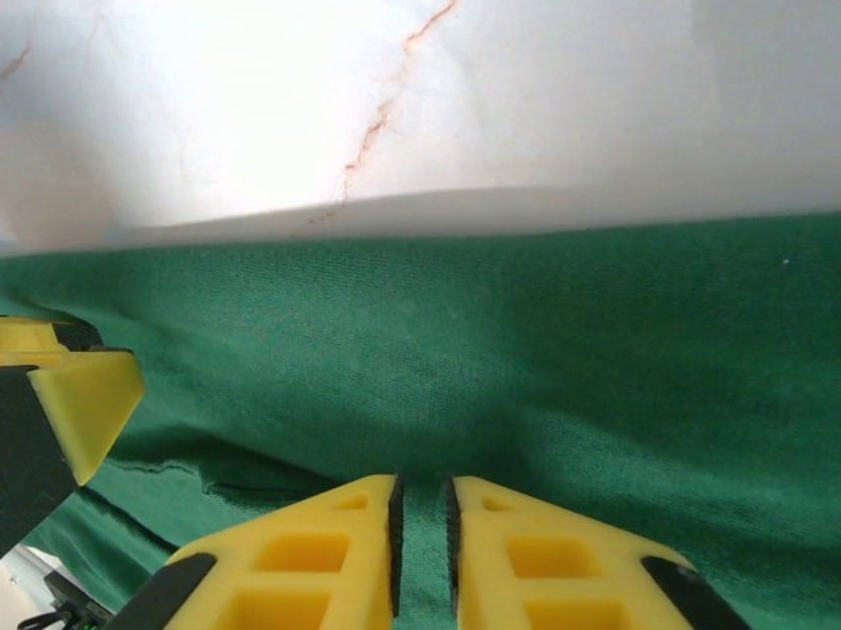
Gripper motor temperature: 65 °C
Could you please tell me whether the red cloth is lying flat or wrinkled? The cloth is green, and it's partly wrinkled.
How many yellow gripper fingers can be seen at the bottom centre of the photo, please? Two.
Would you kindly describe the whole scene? A cloth with some folds on its left side lies across a pale, marble-patterned surface with reddish-brown veins. Gripper fingers reach in from the bottom edge, and another yellow and black part is visible at the left. A bit of pale and dark equipment shows in the lower left corner.
In the image, to point at the green cloth at [526, 356], up or down for the end effector? Up.
What left-right shift would put the TCP in line with the green cloth at [526, 356]? I need it in millimeters. 19 millimetres to the right.
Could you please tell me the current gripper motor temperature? 65 °C.
